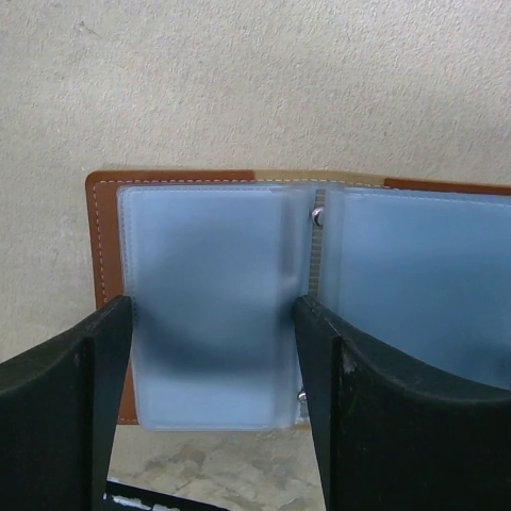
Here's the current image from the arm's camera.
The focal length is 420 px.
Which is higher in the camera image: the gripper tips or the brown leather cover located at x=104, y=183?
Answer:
the brown leather cover located at x=104, y=183
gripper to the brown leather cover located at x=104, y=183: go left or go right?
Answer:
left
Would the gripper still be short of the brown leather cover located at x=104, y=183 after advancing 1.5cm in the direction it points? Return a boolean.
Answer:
true
